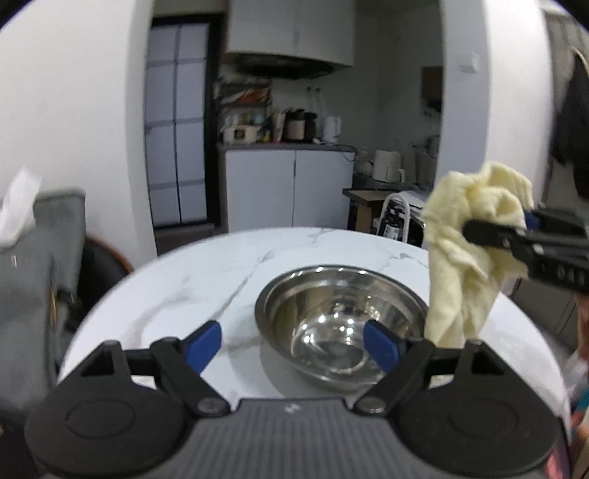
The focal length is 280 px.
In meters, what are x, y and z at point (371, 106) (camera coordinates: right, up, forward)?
(0.772, 1.501, 2.237)

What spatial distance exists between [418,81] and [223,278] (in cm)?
244.7

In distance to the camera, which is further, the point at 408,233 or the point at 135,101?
the point at 408,233

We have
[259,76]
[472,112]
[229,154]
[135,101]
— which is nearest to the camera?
[135,101]

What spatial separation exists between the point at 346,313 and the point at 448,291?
118 mm

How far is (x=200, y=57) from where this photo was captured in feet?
5.372

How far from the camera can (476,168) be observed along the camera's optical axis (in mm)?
855

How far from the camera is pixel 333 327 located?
0.833 ft

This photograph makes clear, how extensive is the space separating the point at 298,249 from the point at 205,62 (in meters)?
2.113

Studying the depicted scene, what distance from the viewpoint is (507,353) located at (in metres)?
0.227

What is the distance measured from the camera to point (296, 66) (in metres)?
1.635

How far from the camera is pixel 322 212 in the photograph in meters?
2.087

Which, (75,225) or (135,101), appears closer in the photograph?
(75,225)

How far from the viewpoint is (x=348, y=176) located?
78.48 inches

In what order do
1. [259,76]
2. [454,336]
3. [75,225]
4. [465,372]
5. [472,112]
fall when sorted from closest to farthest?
[465,372]
[454,336]
[75,225]
[472,112]
[259,76]

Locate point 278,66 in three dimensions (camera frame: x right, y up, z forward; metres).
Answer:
(-0.093, 1.439, 1.628)

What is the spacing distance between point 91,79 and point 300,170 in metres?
1.605

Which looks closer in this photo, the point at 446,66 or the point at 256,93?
the point at 446,66

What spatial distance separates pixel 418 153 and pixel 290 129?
107.7 centimetres

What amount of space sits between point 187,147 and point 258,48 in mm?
985

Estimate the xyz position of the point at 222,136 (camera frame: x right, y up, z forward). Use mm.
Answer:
(-526, 965, 1885)

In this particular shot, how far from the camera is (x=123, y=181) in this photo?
0.478 m

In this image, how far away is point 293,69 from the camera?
5.588 feet
